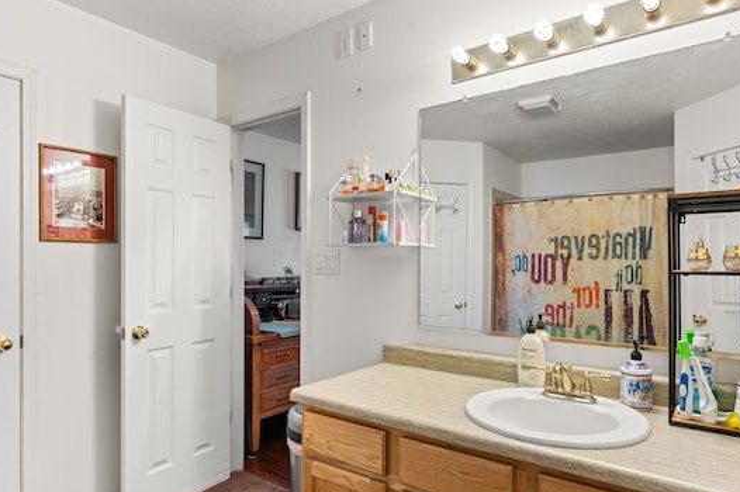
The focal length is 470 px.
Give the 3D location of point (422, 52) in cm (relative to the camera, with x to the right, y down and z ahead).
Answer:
(23, -81, 201)

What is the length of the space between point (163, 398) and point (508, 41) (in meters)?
2.30

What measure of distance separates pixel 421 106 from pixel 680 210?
1.07 meters

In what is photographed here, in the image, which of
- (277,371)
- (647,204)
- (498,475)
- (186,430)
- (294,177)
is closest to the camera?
(498,475)

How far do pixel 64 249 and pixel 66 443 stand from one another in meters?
0.91

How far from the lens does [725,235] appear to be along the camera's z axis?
1.32 m

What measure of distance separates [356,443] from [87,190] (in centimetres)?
185

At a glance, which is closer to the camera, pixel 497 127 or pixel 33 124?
pixel 497 127

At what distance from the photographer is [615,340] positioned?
152cm

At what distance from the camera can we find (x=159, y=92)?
8.76ft

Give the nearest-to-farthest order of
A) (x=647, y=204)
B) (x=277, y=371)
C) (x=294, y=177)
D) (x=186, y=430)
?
(x=647, y=204)
(x=186, y=430)
(x=277, y=371)
(x=294, y=177)

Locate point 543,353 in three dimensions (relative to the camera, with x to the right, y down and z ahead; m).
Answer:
(0.60, 0.37, 1.58)

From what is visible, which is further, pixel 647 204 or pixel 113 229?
pixel 113 229

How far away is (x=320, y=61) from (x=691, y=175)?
68.2 inches

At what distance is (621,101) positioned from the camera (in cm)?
154

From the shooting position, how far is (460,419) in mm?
1287

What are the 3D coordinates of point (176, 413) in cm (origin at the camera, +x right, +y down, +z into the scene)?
(-101, 89, 247)

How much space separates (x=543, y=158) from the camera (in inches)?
66.1

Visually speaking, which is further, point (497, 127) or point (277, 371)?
point (277, 371)

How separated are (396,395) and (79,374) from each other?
5.48 ft

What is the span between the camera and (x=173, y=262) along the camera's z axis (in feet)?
8.18

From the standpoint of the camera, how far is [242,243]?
116 inches

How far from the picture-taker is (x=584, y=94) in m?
1.61
